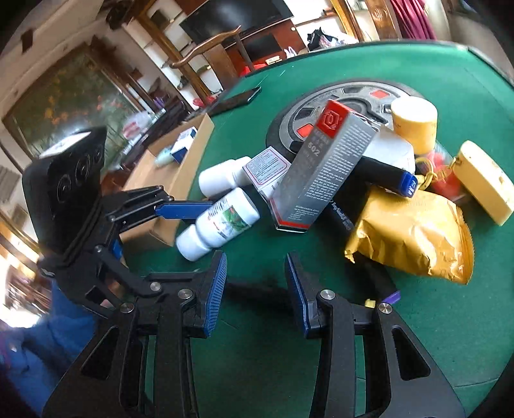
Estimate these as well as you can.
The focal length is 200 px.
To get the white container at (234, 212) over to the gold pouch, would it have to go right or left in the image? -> right
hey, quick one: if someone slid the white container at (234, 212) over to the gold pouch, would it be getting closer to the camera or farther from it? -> closer
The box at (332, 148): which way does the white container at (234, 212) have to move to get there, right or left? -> right
